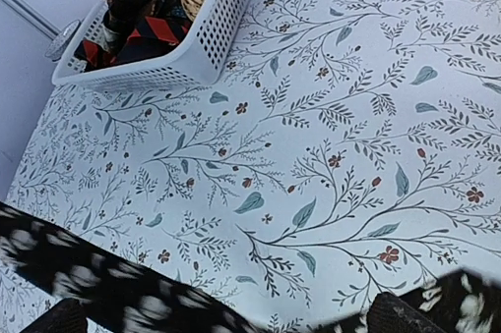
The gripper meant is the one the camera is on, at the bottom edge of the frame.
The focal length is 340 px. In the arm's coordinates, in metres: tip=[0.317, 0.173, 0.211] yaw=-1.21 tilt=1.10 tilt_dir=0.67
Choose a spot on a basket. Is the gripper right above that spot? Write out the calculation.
Basket: at (196, 63)
Going straight down, the gripper lands at: (354, 319)
Gap right in the image ≈ -0.116 m
Gap up in the image ≈ 0.296 m
Image right, in the arm's axes = (cos(yaw), sin(yaw)) = (cos(-1.21), sin(-1.21)) = (0.353, -0.936)
Image up, in the arm's axes = (-sin(yaw), cos(yaw)) = (0.936, 0.353)
Move = gap right × image right + gap up × image up = -0.116 × (0.353, -0.936) + 0.296 × (0.936, 0.353) = (0.236, 0.213) m
New position = tip + move = (0.317, 0.173) + (0.236, 0.213) = (0.553, 0.386) m
Distance to move = √(0.236² + 0.213²) = 0.318 m
Lined up (within 0.02 m)? 0.318 ≥ 0.02, so no
